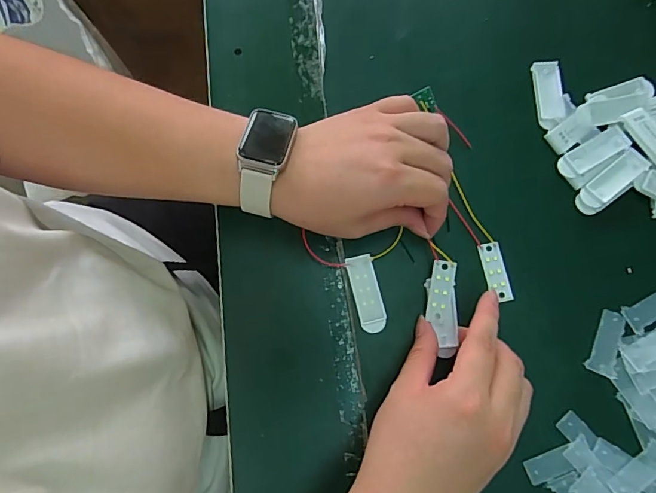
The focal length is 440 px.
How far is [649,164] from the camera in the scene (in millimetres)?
345

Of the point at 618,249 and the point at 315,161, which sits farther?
the point at 618,249

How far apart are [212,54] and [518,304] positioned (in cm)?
32.6

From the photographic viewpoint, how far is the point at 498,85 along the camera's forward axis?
37.2cm

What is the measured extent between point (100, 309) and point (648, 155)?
1.344ft

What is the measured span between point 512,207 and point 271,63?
235mm

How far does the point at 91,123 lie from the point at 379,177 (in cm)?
18.0

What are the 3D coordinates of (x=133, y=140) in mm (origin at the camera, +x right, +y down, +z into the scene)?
(-123, -66, 277)

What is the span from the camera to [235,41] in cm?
37.9

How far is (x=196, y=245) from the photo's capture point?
1.536ft

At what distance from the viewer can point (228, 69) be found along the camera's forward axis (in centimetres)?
37.7

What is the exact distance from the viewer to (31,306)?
0.225 m

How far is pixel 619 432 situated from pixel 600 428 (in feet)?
0.041

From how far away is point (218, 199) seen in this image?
11.96 inches

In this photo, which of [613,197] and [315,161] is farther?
[613,197]

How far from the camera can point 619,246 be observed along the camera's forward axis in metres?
0.344

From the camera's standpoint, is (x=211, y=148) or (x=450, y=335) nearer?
(x=211, y=148)

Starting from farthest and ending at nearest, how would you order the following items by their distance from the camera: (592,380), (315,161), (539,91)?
(539,91)
(592,380)
(315,161)

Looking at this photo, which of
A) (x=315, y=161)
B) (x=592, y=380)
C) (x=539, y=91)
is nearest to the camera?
(x=315, y=161)

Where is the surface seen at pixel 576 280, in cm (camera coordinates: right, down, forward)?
(19.1, 2.6, 33.8)

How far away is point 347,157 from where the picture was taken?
0.272 m

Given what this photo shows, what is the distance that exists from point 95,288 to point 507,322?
292 mm

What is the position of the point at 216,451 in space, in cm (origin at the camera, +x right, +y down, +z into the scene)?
(-9.2, 17.0, 36.5)
